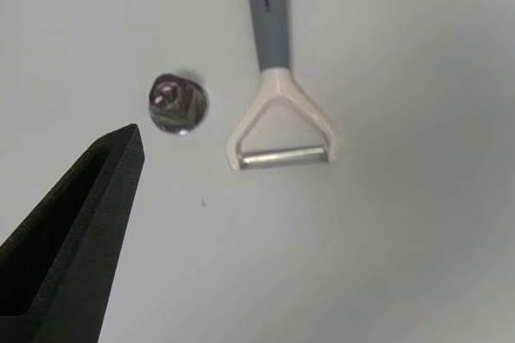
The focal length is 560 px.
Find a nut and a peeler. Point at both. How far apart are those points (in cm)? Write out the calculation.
Nut: at (176, 99), depth ≈ 36.7 cm
Peeler: at (280, 90), depth ≈ 38.8 cm
Offset across the image ≈ 6.8 cm
Depth offset = 38.8 − 36.7 = 2.1 cm
Distance = √(offset across the image² + depth offset²) = √(6.8² + 2.1²) = 7.1 cm
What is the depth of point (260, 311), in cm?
35.9
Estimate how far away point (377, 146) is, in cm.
38.4
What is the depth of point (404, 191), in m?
0.38
